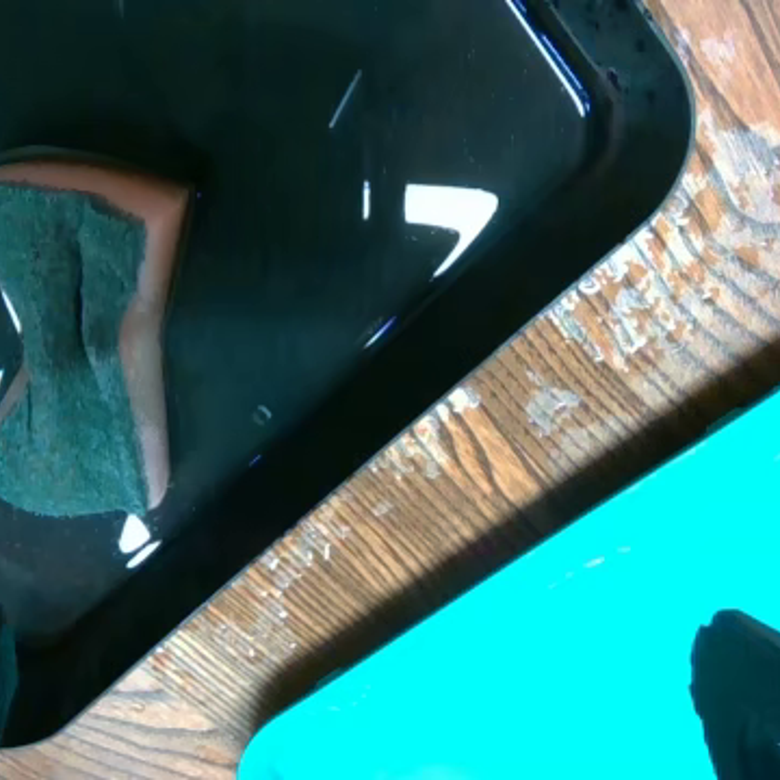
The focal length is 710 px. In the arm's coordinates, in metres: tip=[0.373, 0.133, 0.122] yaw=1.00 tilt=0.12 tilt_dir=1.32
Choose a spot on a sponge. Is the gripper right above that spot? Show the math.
Sponge: pixel (72, 226)
Going straight down, the gripper lands at: (307, 334)
Gap right in the picture ≈ -0.055 m
Gap up in the picture ≈ 0.038 m
Picture right, in the arm's axes = (cos(yaw), sin(yaw)) = (cos(1.00), sin(1.00)) = (0.540, 0.841)
Picture up, in the arm's axes = (-sin(yaw), cos(yaw)) = (-0.841, 0.540)
Move = gap right × picture right + gap up × picture up = -0.055 × (0.540, 0.841) + 0.038 × (-0.841, 0.540) = (-0.062, -0.026) m
Goal = tip + move = (0.373, 0.133) + (-0.062, -0.026) = (0.311, 0.107) m
Distance to move = √((-0.062)² + (-0.026)²) = 0.067 m
Lined up (within 0.02 m)? 0.067 ≥ 0.02, so no
